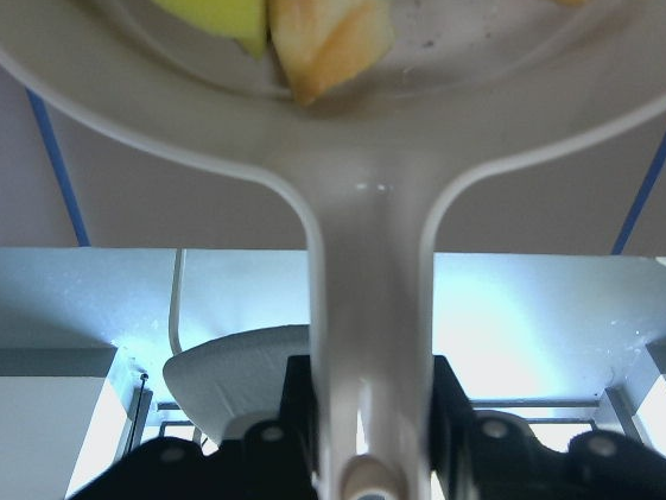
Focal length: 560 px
Tell me the distance between the camera and the spot at pixel (583, 172). No need to be exact.

about 45 cm

How far are the spot at pixel (425, 380) and the spot at pixel (508, 381) from each other? No need to be exact.

about 203 cm

camera to the spot at pixel (19, 304) distance pls
No need to be exact.

about 171 cm

Which is nearer in depth, the spot at pixel (508, 381) or the spot at pixel (425, 380)?

the spot at pixel (425, 380)

